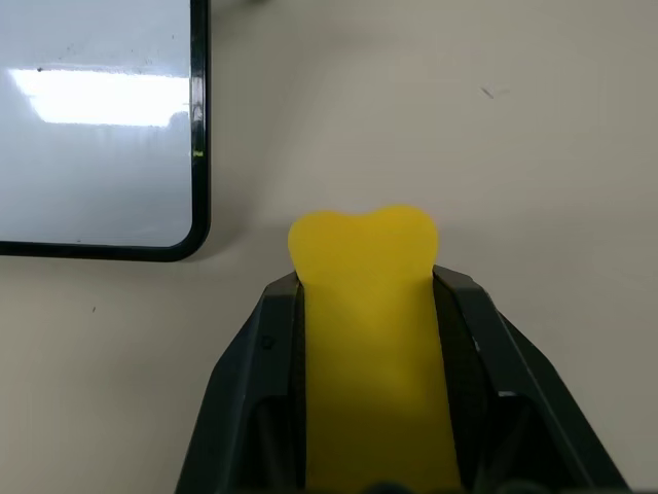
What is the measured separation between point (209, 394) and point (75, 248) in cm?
7.6

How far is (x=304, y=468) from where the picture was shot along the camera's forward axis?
0.222 ft

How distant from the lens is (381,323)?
0.08 meters

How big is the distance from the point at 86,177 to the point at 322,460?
94mm

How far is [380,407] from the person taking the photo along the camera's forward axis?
0.258ft

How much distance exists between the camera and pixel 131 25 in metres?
0.10

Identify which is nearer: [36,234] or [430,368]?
[430,368]

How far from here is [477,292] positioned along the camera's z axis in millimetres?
78

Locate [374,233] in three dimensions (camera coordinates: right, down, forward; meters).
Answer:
(0.012, -0.003, 0.096)

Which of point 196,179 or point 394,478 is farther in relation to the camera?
point 196,179

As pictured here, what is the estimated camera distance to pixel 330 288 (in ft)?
0.29

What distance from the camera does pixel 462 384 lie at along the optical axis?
0.07 m

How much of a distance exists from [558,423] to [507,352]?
0.039 feet

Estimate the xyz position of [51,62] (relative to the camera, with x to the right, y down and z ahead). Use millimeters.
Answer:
(-71, -48, 105)

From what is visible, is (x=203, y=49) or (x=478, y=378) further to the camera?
(x=203, y=49)

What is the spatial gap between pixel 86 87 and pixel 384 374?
104 millimetres

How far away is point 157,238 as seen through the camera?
0.11 m

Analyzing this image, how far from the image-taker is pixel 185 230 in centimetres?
11.4

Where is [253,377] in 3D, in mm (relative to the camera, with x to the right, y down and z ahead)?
(-11, 20, 62)
